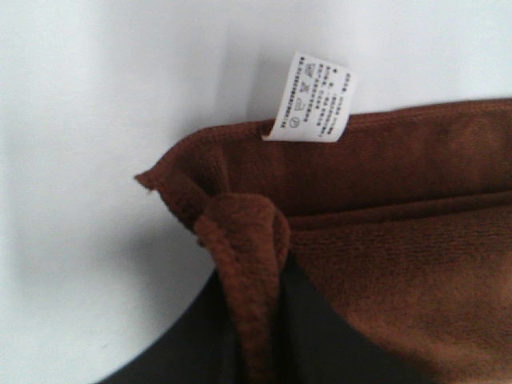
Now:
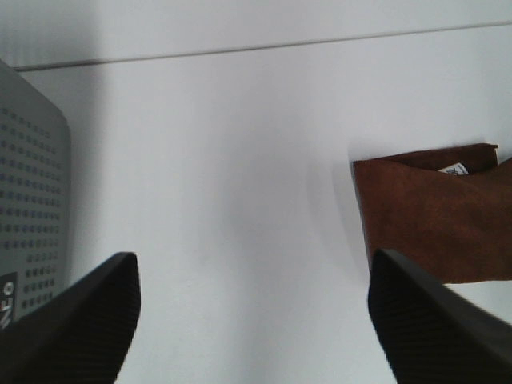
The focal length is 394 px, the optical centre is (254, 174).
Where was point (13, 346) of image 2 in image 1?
on the gripper
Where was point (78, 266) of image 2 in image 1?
out of view
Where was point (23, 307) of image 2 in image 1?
out of view
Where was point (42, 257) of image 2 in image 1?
out of view
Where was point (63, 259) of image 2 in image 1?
out of view
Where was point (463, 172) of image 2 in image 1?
out of view
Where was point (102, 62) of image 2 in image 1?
out of view
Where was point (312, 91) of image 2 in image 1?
out of view
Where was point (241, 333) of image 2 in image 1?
out of view
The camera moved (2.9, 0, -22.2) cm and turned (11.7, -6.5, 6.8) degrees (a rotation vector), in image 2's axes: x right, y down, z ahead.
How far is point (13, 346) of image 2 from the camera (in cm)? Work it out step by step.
In image 1: it moves with the camera, so can't triangulate
Depth ≈ 7.0 cm
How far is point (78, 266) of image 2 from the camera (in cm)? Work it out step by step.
In image 1: out of view, so can't triangulate
Depth ≈ 35.7 cm
